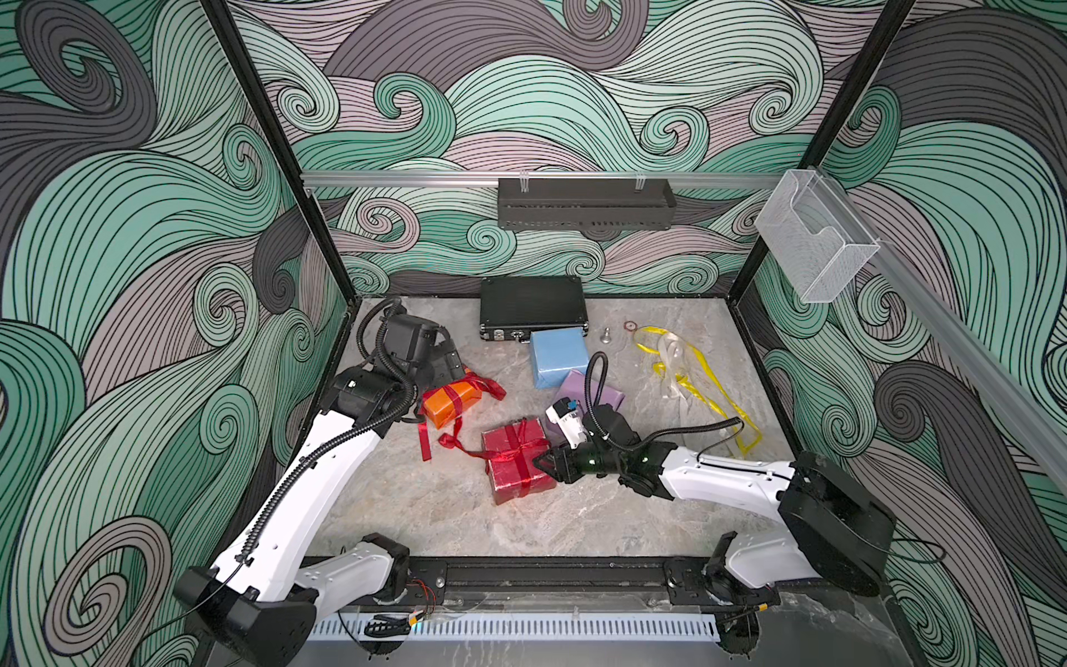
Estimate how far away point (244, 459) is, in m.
0.814
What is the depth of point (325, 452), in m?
0.429
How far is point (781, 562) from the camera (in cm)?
53.8
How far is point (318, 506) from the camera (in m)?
0.423
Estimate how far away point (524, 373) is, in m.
1.062
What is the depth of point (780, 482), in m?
0.472
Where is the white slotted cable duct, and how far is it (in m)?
(641, 626), 0.708 m
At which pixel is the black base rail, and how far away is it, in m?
(459, 573), 0.775 m
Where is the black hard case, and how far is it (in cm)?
(521, 307), 116.1 cm
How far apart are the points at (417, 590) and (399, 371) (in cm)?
47.6
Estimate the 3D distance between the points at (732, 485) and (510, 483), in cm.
42.2
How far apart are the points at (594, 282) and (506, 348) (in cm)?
35.9
